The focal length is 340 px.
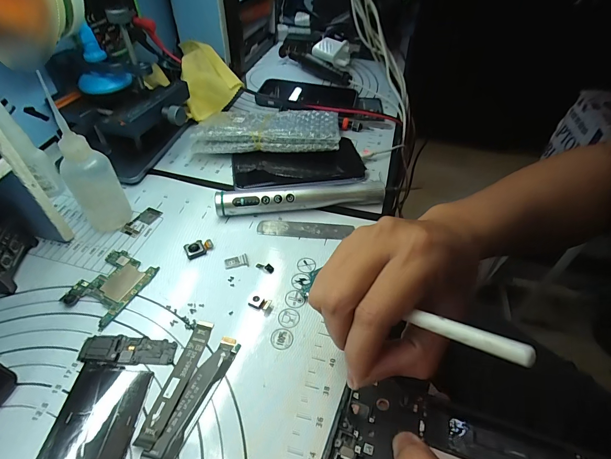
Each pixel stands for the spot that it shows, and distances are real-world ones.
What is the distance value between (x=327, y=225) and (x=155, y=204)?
0.18 meters

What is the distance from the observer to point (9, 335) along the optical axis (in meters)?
0.25

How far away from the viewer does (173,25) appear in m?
0.50

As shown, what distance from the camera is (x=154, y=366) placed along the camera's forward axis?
236 millimetres

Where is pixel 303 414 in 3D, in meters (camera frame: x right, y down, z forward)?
(-0.002, 0.120, 0.218)

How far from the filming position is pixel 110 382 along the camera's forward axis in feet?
0.75

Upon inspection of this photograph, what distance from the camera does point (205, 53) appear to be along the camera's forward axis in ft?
1.43

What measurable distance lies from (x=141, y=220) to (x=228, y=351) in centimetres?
16.8

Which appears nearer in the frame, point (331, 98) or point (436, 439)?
point (436, 439)

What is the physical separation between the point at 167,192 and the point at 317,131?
0.575ft

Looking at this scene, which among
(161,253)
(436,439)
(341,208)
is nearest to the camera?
(436,439)

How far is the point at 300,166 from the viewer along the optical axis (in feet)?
1.31

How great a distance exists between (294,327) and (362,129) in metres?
0.30

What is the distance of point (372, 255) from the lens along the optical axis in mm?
184

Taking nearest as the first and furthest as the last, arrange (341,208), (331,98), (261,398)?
(261,398) → (341,208) → (331,98)

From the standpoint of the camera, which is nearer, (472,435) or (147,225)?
(472,435)

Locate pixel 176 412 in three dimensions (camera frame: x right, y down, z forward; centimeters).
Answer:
(-8.3, 11.7, 21.6)

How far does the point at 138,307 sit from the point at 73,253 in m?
0.09

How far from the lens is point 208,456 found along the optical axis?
0.665 feet

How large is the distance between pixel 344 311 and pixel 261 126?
28.5 cm

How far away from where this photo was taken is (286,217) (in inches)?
13.36

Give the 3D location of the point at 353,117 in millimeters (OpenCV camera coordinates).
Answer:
(67, -157, 472)

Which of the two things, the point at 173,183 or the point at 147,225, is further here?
the point at 173,183
